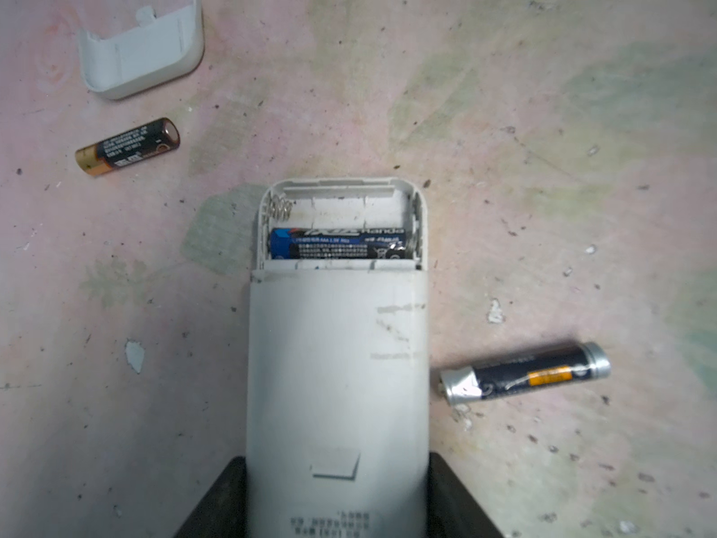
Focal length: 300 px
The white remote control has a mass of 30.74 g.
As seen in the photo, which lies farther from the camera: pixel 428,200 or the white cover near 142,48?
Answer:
the white cover near 142,48
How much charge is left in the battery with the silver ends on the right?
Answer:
The photo can't show how much charge that battery has left.
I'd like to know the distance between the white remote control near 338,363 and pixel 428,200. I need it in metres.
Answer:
0.06 m
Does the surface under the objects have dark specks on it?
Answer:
Yes, it does.
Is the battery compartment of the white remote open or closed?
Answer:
The battery compartment is open.
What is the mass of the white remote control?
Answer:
30.74 g
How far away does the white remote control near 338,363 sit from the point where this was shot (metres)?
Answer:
0.08 m
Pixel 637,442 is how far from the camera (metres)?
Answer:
0.09 m
